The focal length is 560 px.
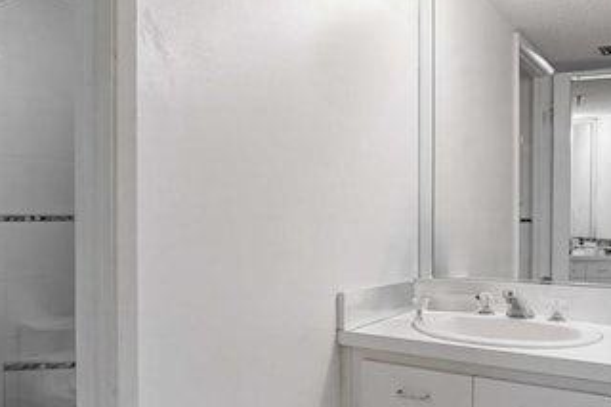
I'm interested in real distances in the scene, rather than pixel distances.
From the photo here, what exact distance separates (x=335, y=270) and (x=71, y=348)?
51.7 inches

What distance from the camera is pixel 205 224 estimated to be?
1.21 meters

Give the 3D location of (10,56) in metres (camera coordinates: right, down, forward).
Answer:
(-1.28, -0.63, 2.46)

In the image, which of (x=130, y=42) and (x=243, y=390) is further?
(x=243, y=390)

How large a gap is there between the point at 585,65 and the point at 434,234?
763 mm

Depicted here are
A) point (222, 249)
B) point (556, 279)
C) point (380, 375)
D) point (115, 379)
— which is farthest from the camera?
point (556, 279)

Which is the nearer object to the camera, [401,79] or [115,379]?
[115,379]

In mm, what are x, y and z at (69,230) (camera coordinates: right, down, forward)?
(-1017, 120, 2399)

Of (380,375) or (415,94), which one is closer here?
(380,375)

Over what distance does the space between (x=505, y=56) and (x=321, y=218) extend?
1037 mm

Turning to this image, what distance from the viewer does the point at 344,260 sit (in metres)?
1.69

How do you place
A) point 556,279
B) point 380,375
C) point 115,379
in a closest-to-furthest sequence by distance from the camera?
point 115,379
point 380,375
point 556,279

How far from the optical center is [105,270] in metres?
1.02

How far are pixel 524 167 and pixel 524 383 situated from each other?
3.00 ft

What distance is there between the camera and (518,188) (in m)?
2.05

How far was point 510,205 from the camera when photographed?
206cm

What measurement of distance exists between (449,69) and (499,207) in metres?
0.56

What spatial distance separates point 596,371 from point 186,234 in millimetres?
979

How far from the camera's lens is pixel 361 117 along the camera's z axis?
181 centimetres

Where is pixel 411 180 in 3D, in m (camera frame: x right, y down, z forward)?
(0.40, -0.08, 2.12)

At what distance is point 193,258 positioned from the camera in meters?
1.18

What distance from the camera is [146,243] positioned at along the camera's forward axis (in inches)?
42.2

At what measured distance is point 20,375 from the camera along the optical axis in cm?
242
